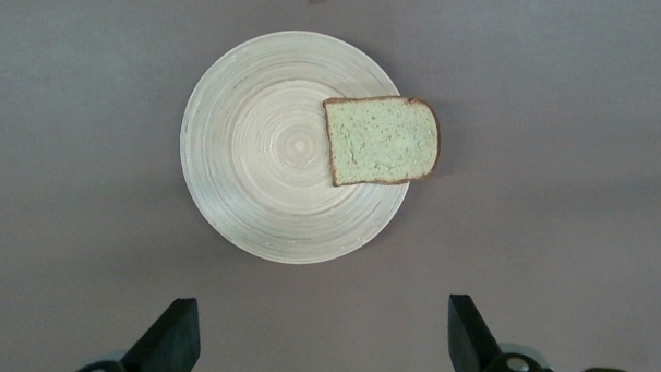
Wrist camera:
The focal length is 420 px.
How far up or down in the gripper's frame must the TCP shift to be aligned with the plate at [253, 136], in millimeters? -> Move the gripper 37 mm up.
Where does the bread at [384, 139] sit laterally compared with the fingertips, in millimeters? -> Around 49 mm to the right.
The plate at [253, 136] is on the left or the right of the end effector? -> For the plate at [253, 136], it's left.
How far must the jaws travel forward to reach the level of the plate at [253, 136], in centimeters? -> The plate at [253, 136]: 41.0 cm.
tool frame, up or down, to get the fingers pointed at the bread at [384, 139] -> Move up.
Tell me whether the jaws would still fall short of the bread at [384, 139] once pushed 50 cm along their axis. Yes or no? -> No.
